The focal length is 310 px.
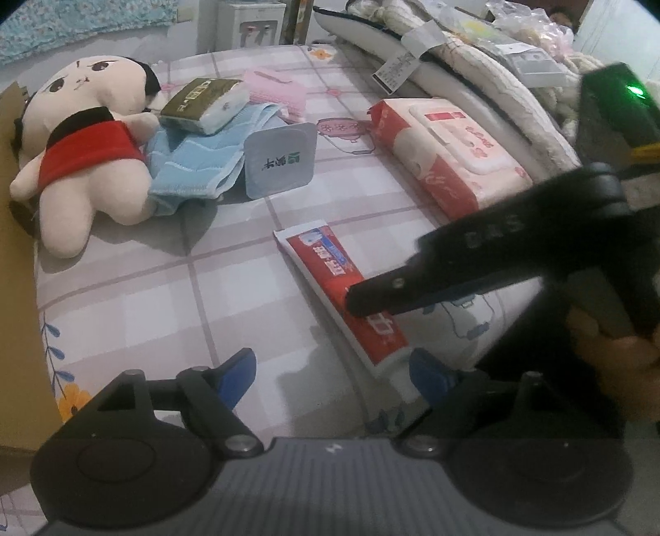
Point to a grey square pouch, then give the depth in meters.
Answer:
(280, 165), 0.239 meters

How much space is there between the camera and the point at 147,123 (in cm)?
18.7

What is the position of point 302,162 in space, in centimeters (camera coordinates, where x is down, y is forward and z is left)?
(-10.2, 24.9, 2.6)

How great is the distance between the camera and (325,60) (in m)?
0.414

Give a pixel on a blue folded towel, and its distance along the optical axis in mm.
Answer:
(194, 165), 202 mm

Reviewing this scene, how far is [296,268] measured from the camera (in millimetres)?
223

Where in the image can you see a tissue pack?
(204, 105)

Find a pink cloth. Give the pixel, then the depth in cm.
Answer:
(276, 89), 28.1 cm

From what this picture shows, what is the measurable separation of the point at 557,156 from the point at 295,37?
161.4cm

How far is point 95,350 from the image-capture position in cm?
15.8

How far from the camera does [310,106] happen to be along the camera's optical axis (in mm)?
348

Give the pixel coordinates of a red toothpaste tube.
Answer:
(342, 289)

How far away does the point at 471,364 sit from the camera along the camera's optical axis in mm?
209

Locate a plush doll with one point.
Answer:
(82, 136)

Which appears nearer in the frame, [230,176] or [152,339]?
[152,339]

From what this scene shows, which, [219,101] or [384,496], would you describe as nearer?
[384,496]

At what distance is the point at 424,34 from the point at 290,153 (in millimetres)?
291

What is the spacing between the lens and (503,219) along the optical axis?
88 mm

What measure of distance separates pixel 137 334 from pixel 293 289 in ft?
0.370

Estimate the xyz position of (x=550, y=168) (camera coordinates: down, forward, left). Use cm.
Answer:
(-12.7, 26.6, -24.1)

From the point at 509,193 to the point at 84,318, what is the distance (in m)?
0.386

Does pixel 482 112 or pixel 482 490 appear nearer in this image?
pixel 482 490

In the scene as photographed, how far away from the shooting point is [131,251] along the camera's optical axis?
0.200 m
